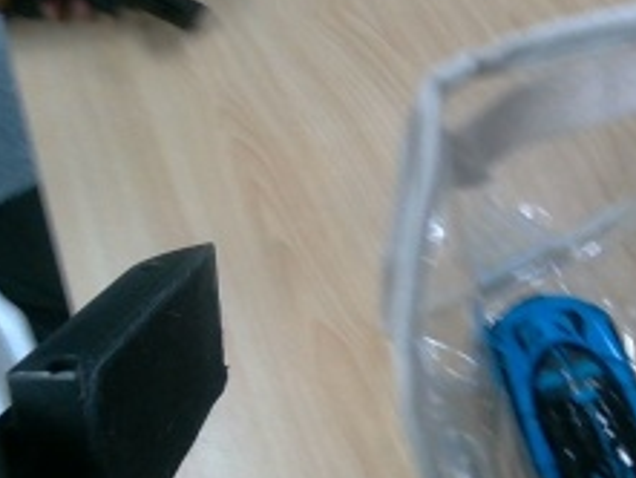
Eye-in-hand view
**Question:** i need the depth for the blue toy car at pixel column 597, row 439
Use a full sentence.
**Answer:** In camera coordinates, the blue toy car at pixel column 597, row 439 has a depth of 11 in.

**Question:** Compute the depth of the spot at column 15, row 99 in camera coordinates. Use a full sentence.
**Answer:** The camera is separated from the spot at column 15, row 99 by 53 in.

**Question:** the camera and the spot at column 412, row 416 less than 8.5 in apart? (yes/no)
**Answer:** No

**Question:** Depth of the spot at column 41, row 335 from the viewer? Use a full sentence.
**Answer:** In camera coordinates, the spot at column 41, row 335 has a depth of 16 in.

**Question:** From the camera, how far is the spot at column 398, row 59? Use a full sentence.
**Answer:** The camera sees the spot at column 398, row 59 at a depth of 18 in.

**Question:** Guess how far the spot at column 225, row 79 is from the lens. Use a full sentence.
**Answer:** In camera coordinates, the spot at column 225, row 79 has a depth of 18 in.

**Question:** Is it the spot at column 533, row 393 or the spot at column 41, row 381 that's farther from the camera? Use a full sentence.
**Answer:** Comparing how far the spot at column 533, row 393 and the spot at column 41, row 381 are from the camera, the farther is the spot at column 533, row 393.

